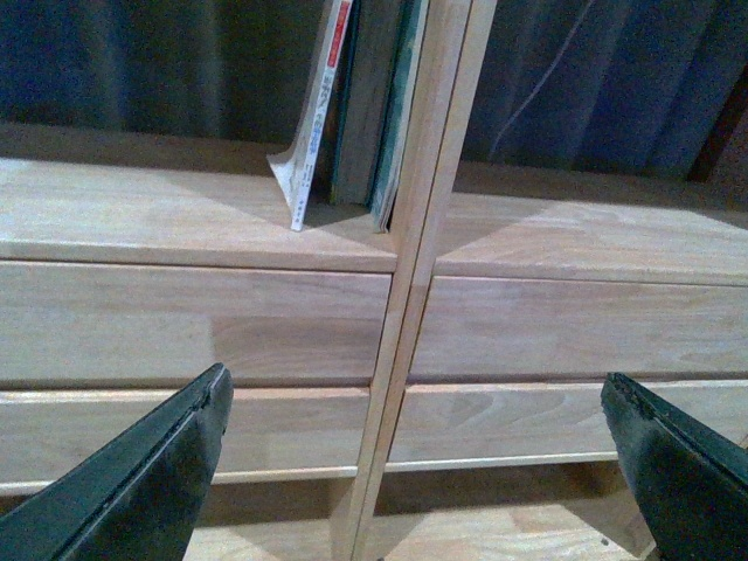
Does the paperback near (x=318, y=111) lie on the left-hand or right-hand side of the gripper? left
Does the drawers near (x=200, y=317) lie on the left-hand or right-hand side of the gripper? left
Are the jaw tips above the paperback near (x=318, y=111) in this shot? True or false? false
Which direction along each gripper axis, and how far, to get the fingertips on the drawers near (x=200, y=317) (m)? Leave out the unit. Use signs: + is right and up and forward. [-0.167, -0.168, 0.278]
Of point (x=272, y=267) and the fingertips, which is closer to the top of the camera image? point (x=272, y=267)
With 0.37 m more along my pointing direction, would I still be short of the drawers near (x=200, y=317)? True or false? false
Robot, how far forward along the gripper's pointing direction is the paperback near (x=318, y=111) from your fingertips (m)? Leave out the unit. 0.323
